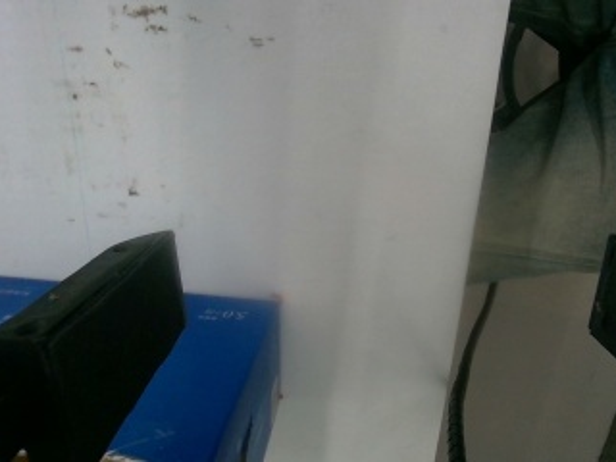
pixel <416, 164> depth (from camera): 292 millimeters.
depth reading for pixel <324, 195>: 308 millimeters.
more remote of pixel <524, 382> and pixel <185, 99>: Pixel <524, 382>.
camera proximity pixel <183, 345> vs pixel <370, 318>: Pixel <183, 345>.
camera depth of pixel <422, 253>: 311 millimeters.
